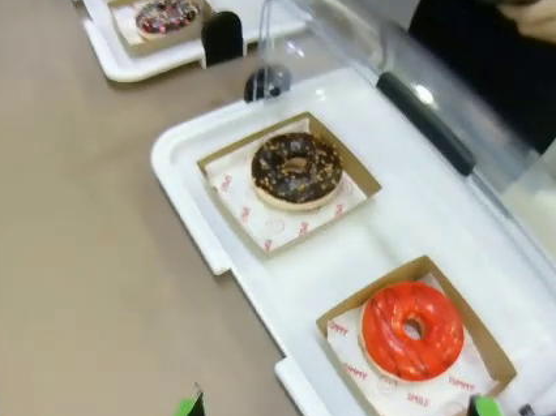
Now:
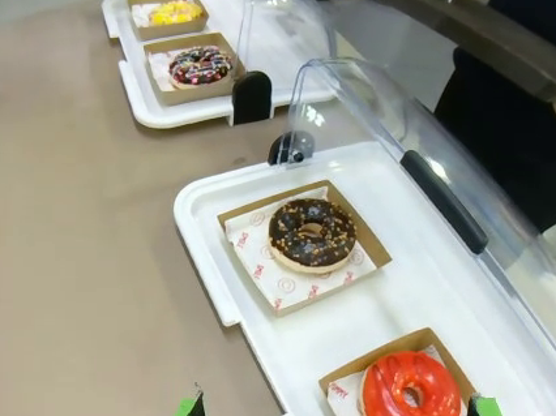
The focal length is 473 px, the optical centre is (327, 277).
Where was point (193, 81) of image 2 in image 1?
[161, 30]
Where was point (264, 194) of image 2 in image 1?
[244, 134]
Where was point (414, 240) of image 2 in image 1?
[403, 166]
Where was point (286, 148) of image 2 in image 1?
[261, 84]
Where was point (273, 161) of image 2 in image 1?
[249, 98]
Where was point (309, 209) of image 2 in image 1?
[291, 143]
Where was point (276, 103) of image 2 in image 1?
[247, 40]
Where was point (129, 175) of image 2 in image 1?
[105, 133]
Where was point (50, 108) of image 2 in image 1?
[19, 79]
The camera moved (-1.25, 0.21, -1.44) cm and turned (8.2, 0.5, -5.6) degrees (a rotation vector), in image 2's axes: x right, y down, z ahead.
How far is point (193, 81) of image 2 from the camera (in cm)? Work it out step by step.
Same point in image 1: (161, 30)
Lens distortion: too large to triangulate
Depth ≈ 60.2 cm
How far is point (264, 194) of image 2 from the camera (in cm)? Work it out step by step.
Same point in image 1: (244, 134)
Lens distortion: too large to triangulate
Depth ≈ 52.8 cm
